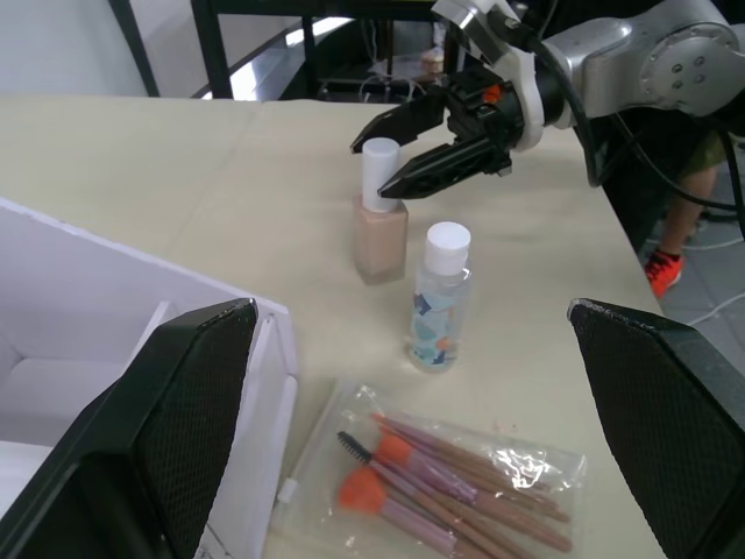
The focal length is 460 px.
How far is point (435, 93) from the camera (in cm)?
33.0
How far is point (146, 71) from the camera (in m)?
1.10
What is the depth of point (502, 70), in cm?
29.2
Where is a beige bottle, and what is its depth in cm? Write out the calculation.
Position in the image: (381, 218)
Opposite edges: (354, 210), (405, 210)
Apparent size = 405 - 354 = 51 px
Actual size ~ 3.5 cm
Distance = focal length * actual size / apparent size = 460 * 3.5 / 51 = 31.6 cm
